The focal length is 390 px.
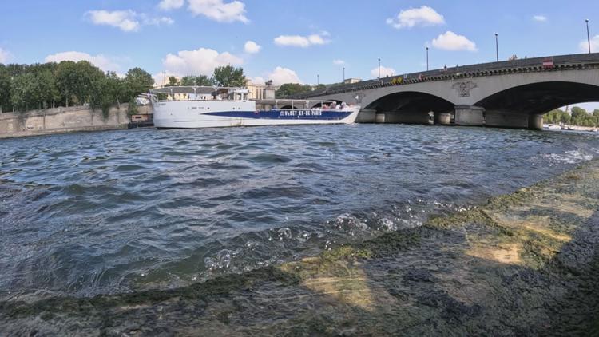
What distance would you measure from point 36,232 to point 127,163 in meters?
6.77

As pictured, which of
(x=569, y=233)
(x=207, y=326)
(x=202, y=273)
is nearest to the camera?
(x=207, y=326)

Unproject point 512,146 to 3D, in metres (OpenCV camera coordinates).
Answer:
(9.68, -1.00, 17.84)

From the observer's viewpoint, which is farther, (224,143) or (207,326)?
(224,143)

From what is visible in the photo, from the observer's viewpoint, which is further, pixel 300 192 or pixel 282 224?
pixel 300 192

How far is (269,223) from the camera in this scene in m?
5.45

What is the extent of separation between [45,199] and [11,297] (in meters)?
4.36

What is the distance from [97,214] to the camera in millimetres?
6148

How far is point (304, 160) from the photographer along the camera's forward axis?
11836 millimetres

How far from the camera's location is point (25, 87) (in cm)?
7750

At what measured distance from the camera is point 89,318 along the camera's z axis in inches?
117

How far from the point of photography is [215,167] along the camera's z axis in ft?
34.8

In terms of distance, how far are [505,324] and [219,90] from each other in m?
43.7

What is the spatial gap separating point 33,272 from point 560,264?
5228mm

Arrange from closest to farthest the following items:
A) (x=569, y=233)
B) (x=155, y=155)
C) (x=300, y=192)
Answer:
1. (x=569, y=233)
2. (x=300, y=192)
3. (x=155, y=155)

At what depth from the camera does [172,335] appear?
2.70 meters

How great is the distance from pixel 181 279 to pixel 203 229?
1473 mm

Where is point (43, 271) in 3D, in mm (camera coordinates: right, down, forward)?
(-2617, 1058, 4012)

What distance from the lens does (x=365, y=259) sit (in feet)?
13.4

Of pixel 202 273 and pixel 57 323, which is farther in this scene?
pixel 202 273

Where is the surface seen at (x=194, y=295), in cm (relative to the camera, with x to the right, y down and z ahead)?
(-90, 109, 338)

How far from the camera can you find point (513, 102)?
162 feet

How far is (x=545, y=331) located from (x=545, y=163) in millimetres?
11429
